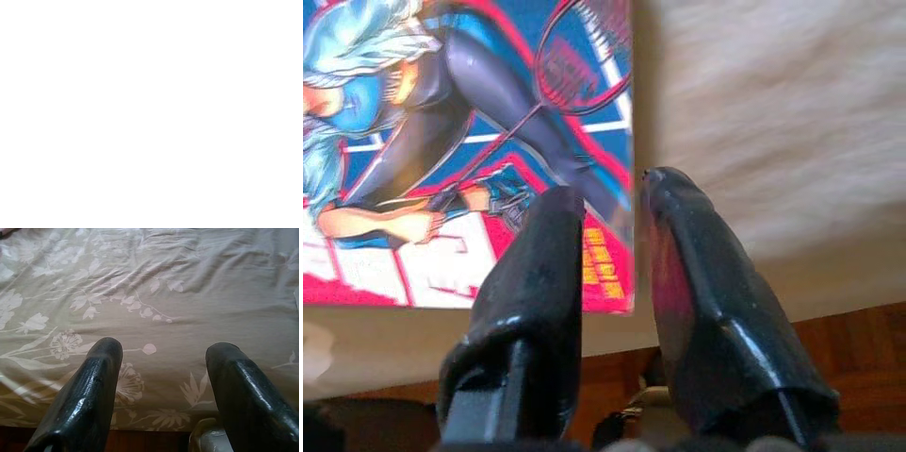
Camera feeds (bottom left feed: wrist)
distance camera the sheet at pixel (154, 284)
I need it in mm. Format: JSON
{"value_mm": 386}
distance from camera to pixel (187, 356)? I need it in mm. Format: JSON
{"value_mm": 307}
camera to pixel (101, 252) distance pls
I need it in mm. Format: JSON
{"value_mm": 451}
If I'm looking through this camera, how far away is pixel (138, 258)? I need it in mm. Format: JSON
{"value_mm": 429}
Is pixel (220, 403) set back farther from the camera than pixel (189, 399)? Format: JSON
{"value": false}
